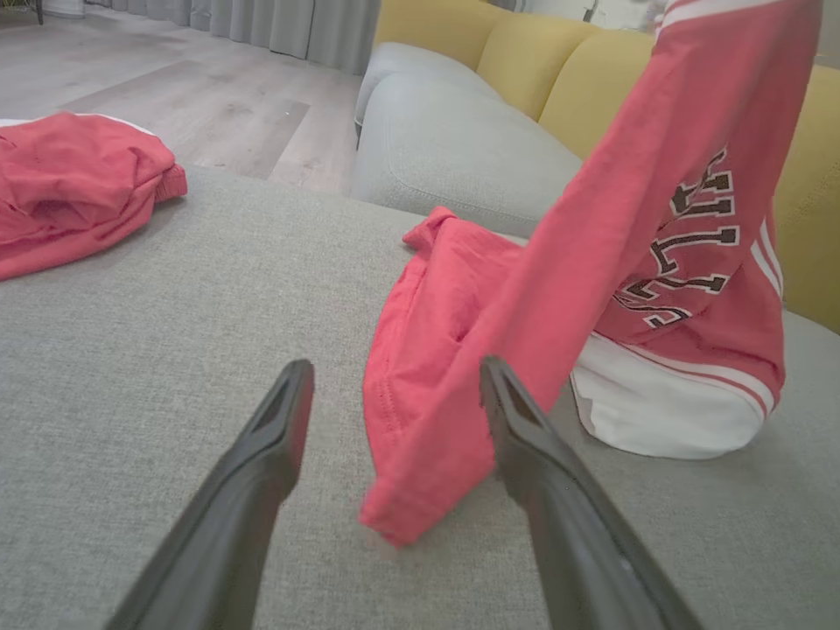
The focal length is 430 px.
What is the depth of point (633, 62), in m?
1.090
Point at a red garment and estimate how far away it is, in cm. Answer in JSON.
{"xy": [692, 283], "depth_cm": 25.3}
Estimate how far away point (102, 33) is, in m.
2.307
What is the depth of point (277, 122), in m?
1.816
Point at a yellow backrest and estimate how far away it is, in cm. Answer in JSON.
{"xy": [532, 40], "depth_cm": 172.2}
